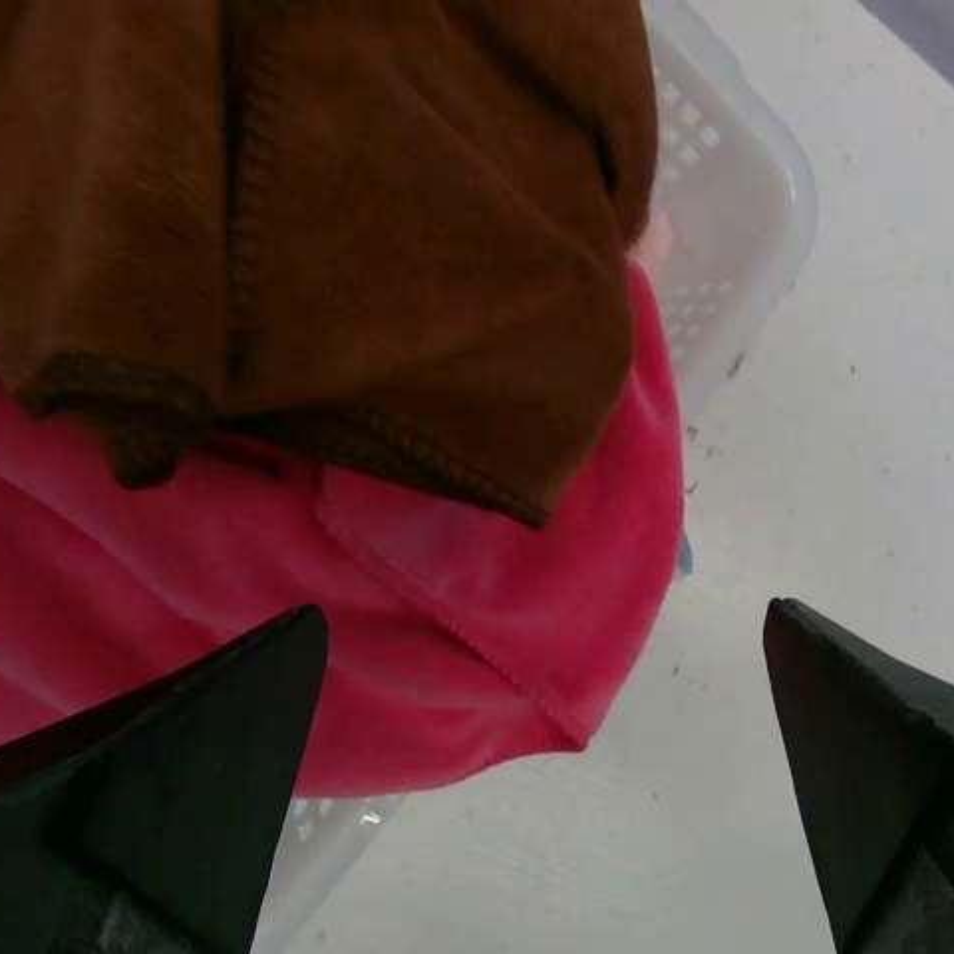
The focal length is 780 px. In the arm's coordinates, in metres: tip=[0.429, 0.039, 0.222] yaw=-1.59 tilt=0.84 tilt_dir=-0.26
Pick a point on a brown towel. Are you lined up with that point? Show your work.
Brown towel: at (330, 229)
Spot straight below the gripper: (488, 561)
Offset right in the image ≈ -0.039 m
Offset up in the image ≈ 0.072 m
Image right, in the arm's axes = (cos(yaw), sin(yaw)) = (cos(-1.59), sin(-1.59)) = (-0.019, -1.000)
Image up, in the arm's axes = (-sin(yaw), cos(yaw)) = (1.000, -0.019)
Move = offset right · image right + offset up · image up = -0.039 · (-0.019, -1.000) + 0.072 · (1.000, -0.019) = (0.073, 0.038) m
New position = tip + move = (0.429, 0.039) + (0.073, 0.038) = (0.502, 0.077) m
Length of the move = √(0.073² + 0.038²) = 0.082 m
Lined up (within 0.02 m)? 0.082 ≥ 0.02, so no
